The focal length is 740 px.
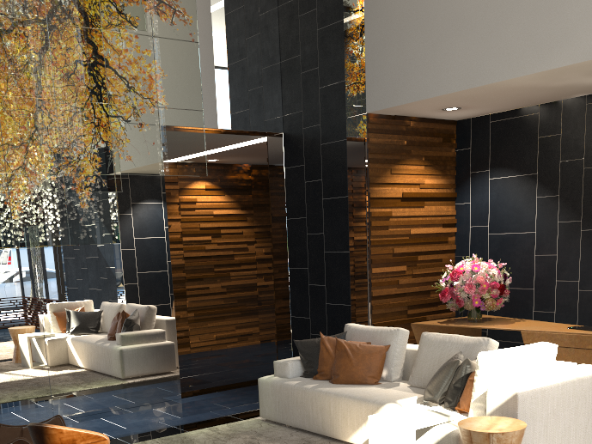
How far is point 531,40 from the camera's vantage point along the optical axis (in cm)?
623

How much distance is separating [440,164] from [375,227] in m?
1.14

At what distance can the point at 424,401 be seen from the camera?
5.15 meters

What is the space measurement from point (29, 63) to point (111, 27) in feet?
2.57

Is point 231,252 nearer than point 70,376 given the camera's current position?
No

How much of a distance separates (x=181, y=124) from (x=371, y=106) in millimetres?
1892

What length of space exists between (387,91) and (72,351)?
3.89m

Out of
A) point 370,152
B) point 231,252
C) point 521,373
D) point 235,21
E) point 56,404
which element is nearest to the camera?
point 521,373

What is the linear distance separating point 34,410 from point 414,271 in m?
4.13

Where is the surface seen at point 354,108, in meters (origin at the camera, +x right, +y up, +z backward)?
(0.58, 1.08, -7.85)

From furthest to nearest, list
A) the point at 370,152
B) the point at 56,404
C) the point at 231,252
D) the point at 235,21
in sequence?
the point at 231,252 → the point at 235,21 → the point at 370,152 → the point at 56,404

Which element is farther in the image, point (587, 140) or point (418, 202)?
point (418, 202)

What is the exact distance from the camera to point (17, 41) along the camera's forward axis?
6.13 m

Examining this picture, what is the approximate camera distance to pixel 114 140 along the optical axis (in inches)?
258

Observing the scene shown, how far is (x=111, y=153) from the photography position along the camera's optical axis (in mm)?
6523

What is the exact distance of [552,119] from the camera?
7544mm

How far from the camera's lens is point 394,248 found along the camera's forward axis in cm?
786

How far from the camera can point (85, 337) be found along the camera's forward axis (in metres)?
7.19

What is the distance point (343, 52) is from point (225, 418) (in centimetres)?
381

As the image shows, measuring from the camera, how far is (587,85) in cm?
681

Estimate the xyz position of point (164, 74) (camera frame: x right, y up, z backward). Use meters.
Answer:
(-1.13, 1.23, -6.88)

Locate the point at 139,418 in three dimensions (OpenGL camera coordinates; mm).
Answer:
(-1513, -1857, -6917)
